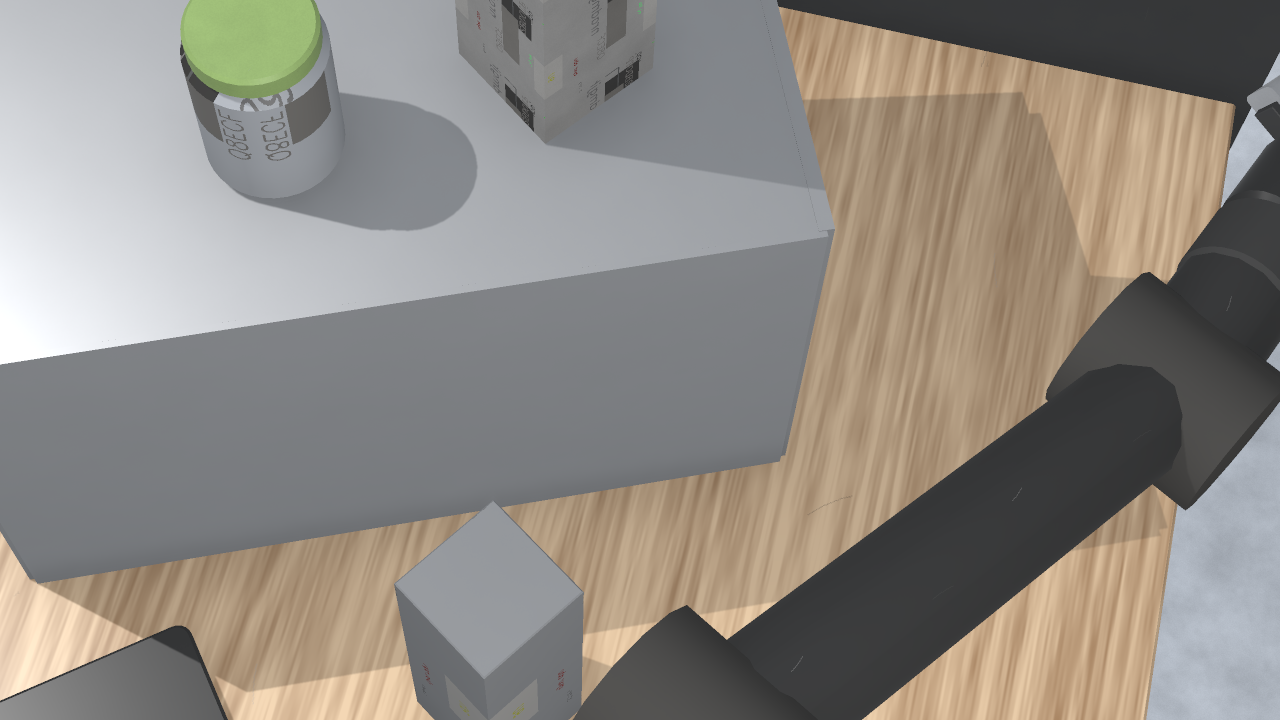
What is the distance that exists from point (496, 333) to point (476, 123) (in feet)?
0.355

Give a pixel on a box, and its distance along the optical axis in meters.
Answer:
(493, 626), 1.153 meters

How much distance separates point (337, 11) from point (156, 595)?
385mm

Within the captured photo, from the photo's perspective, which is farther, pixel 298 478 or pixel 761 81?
pixel 298 478

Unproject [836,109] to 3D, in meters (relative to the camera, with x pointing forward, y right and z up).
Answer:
(1.528, 0.131, 0.167)

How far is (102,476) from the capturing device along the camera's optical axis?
4.101 ft

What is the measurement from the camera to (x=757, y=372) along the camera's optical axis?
1290 mm

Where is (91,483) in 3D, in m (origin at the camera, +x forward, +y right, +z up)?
(1.255, -0.300, -0.067)

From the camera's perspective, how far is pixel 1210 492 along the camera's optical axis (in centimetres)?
226.5

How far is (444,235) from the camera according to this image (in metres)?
1.149

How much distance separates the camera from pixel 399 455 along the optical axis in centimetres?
130.0

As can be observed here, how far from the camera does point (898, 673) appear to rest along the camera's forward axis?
3.186 feet

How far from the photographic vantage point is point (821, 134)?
4.984ft

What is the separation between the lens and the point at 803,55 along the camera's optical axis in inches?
60.84

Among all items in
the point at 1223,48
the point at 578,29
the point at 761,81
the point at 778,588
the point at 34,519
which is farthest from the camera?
the point at 1223,48

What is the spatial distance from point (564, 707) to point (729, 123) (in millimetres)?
357

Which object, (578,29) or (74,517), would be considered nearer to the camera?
(578,29)

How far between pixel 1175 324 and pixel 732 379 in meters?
0.282
